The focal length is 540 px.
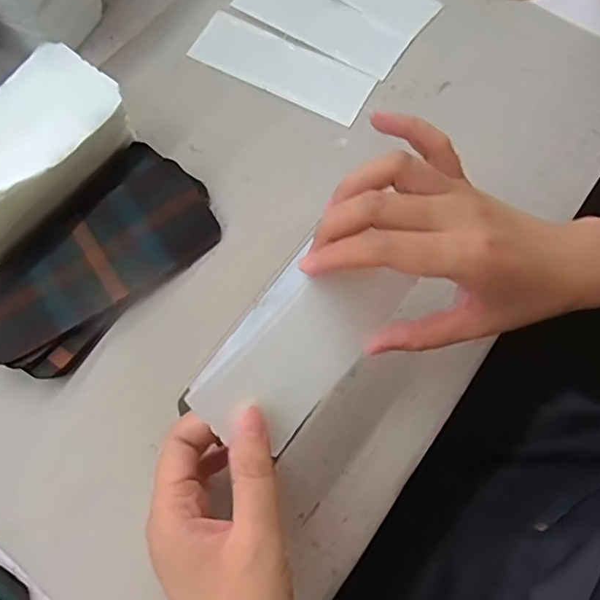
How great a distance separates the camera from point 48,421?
1.113 ft

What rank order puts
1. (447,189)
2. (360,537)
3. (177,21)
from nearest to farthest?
(447,189) → (360,537) → (177,21)

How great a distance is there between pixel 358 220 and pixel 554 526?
26.0cm

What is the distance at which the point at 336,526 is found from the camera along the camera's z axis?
1.044 feet

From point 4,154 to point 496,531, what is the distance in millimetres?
409

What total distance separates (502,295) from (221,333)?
0.583ft

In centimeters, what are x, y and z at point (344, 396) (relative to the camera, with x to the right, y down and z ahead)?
(2.8, 6.0, 34.2)

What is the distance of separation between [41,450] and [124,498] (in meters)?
0.058

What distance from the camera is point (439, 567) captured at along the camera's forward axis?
1.281ft

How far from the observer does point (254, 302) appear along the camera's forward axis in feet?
1.199

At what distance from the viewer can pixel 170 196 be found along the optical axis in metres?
0.375

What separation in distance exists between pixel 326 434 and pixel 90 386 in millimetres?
152

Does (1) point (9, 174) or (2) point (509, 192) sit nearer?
(1) point (9, 174)

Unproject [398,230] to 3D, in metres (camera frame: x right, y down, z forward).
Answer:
(0.048, -0.034, 0.263)

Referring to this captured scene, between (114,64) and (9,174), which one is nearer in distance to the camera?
(9,174)

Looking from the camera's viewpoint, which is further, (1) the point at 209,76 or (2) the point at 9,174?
(1) the point at 209,76

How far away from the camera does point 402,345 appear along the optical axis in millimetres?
291

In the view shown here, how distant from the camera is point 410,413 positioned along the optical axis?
0.337 meters

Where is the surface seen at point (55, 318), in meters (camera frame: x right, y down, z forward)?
(-0.155, 0.011, 0.345)

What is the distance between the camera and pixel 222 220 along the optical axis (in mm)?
381

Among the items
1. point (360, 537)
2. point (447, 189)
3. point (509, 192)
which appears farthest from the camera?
point (509, 192)

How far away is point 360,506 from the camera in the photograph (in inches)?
12.68

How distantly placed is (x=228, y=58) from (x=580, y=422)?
1.381ft
